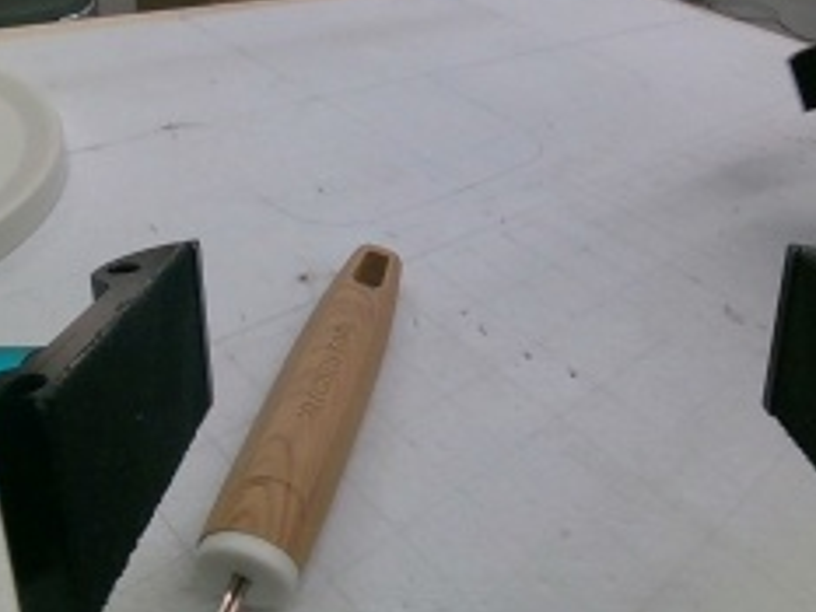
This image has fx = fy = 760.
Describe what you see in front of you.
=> A utensil lies on a pale, marked work surface, with its brown handle between my two black gripper fingers and a white collar leading to a thin metal shaft at the bottom of the view. Part of a round, whitish object is visible at the left edge, and a bit of teal shows behind the left finger.
Width across the handle at <313, 421>, please. No need to be exact.
=> 2 cm
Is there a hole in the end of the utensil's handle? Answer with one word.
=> Yes
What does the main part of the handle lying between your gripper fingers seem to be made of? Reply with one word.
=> Wood
